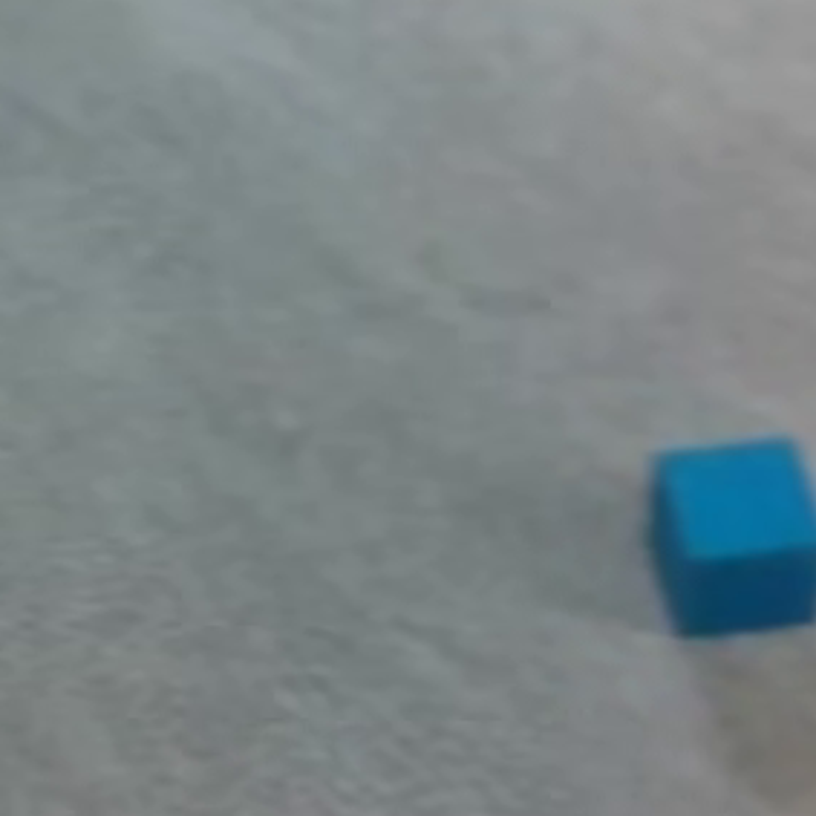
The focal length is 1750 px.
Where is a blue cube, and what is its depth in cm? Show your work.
Pixel: (739, 529)
Edge pixels: (728, 446), (751, 629)
Span in pixels = √((751 − 728)² + (629 − 446)²) = 184 px
Physical span ≈ 5.3 cm
Distance from the camera = focal length × physical span / span in pixels = 1750 × 5.3 / 184 = 50.4 cm
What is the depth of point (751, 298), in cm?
60.2
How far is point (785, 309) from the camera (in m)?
0.597
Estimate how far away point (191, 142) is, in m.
0.683
